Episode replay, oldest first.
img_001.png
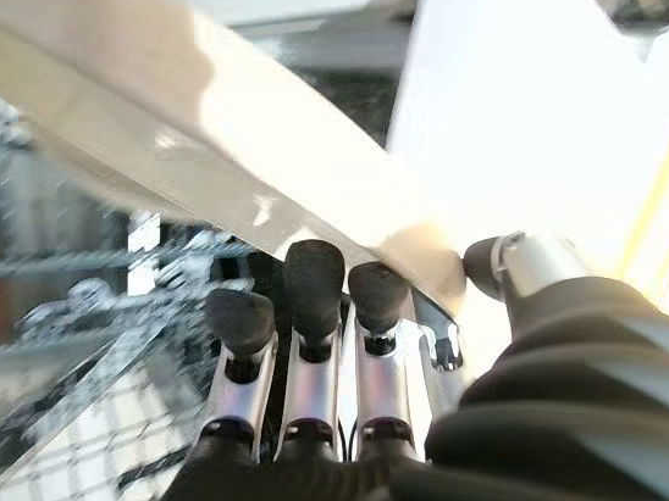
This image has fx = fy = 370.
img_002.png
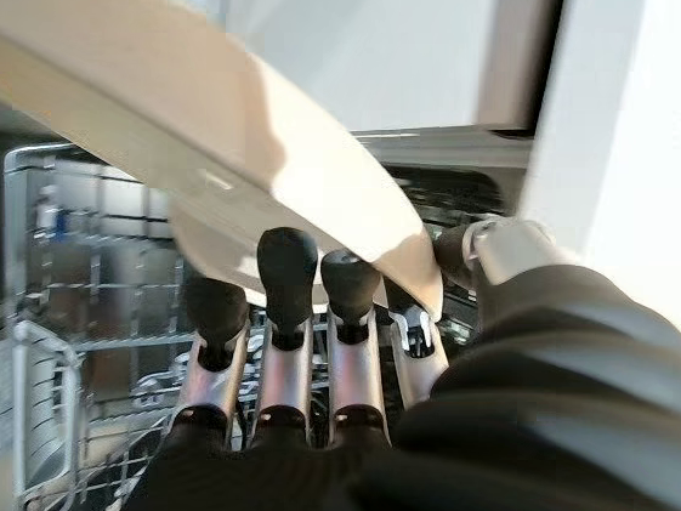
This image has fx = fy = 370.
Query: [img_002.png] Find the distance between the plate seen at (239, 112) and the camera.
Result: 64 mm
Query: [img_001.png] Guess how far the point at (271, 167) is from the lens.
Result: 74 mm
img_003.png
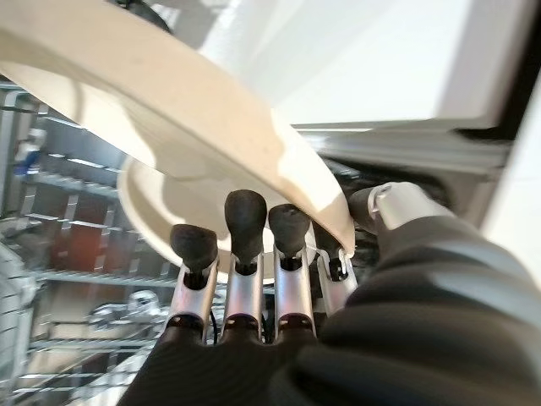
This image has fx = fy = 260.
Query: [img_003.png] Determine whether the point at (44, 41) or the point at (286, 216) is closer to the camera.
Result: the point at (44, 41)
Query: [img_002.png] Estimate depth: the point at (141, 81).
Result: 58 mm
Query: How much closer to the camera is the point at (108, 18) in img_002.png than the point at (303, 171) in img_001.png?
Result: 20 mm
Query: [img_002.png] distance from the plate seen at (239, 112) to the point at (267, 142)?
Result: 7 mm
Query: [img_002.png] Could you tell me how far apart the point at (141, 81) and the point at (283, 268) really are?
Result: 46 mm
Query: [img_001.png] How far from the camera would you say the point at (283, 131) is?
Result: 75 mm
